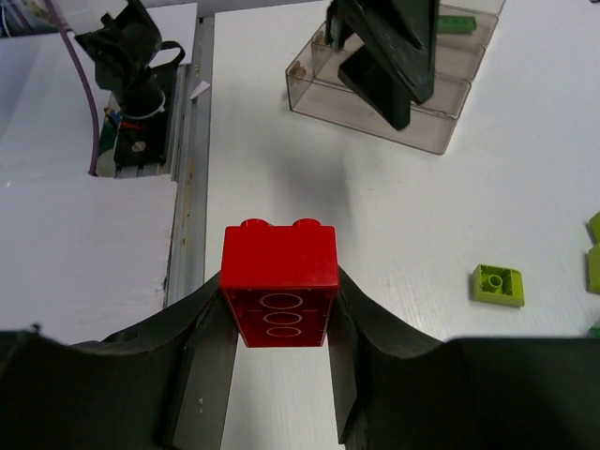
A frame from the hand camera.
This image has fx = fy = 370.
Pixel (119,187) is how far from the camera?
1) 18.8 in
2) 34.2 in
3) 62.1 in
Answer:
1) 18.8 in
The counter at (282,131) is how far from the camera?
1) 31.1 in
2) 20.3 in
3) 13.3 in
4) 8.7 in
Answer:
2) 20.3 in
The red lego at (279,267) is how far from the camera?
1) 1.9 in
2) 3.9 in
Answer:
2) 3.9 in
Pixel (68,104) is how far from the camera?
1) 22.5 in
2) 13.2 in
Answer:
1) 22.5 in
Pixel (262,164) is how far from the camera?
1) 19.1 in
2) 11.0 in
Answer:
1) 19.1 in
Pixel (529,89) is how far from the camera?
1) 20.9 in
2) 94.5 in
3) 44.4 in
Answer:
1) 20.9 in
